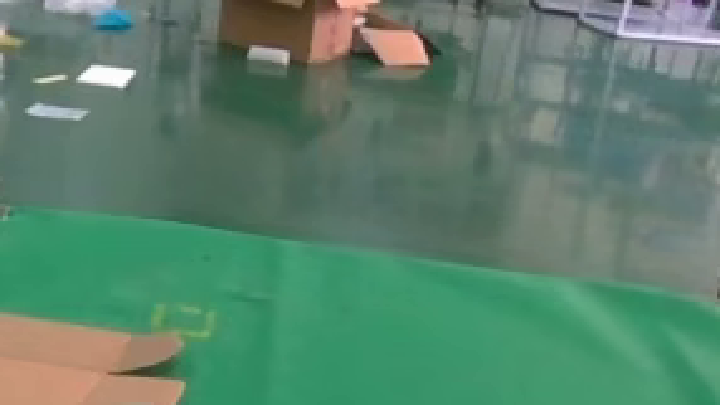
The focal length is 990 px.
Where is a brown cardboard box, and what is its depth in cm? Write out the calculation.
Pixel: (290, 8)
Opposite edges: (222, 1), (354, 19)
Size in the image = √((354 − 222)² + (19 − 1)²) = 133 px
Real size ≈ 56.9 cm
Distance from the camera = focal length × real size ÷ size in the image = 990 × 56.9 ÷ 133 = 423.5 cm
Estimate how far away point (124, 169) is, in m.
2.930
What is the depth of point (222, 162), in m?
3.088
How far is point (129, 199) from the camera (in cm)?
275.1
